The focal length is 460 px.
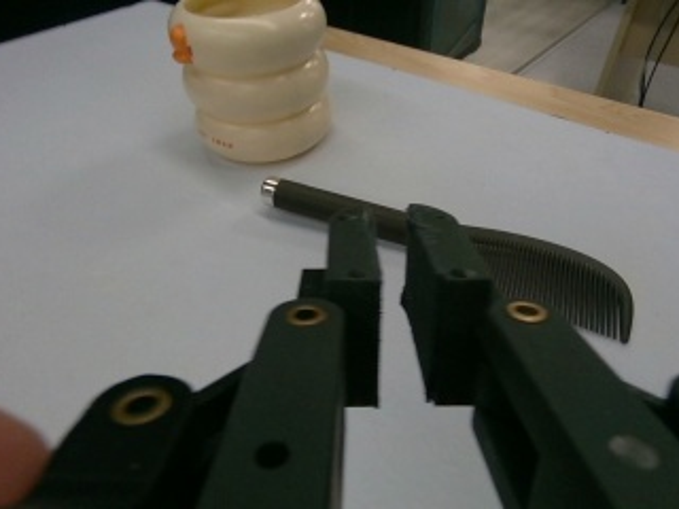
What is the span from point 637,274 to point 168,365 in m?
0.249

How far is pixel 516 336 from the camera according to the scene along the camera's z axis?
0.067 meters

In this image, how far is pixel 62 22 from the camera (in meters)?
0.650

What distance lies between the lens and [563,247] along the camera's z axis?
26.3cm

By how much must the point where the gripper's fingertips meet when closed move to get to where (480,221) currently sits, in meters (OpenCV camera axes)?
(0.075, -0.027, 0.171)

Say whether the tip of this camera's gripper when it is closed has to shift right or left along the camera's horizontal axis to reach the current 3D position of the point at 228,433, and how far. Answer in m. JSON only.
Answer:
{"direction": "left", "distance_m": 0.025}

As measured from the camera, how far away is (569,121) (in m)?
0.366

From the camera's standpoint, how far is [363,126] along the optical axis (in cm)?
37.2

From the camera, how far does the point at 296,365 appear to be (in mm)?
63

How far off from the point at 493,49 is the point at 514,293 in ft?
7.821

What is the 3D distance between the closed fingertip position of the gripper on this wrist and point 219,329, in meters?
0.146

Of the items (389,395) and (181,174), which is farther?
(181,174)

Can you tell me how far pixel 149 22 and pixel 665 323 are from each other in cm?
61.0

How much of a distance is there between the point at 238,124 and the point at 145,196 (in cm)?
8.0

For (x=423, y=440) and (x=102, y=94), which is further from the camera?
(x=102, y=94)

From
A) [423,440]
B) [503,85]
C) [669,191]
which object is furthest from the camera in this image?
[503,85]

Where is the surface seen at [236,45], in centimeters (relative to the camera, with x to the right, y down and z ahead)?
(-6.0, -12.2, 27.1)

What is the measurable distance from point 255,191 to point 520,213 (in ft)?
0.571

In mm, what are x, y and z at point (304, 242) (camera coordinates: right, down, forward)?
(-21, -7, 276)

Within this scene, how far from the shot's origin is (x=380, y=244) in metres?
0.272

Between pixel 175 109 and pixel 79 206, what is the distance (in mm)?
136

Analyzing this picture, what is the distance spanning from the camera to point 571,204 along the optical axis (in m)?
0.291

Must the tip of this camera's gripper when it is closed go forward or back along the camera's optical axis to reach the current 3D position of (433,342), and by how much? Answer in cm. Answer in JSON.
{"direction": "back", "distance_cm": 3.3}

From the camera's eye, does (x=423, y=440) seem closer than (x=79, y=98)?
Yes

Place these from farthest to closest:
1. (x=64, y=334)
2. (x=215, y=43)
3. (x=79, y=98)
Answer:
1. (x=79, y=98)
2. (x=215, y=43)
3. (x=64, y=334)

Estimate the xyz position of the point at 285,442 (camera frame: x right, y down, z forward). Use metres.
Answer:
(-0.006, 0.020, 0.050)

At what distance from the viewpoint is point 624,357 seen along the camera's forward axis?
0.687 feet
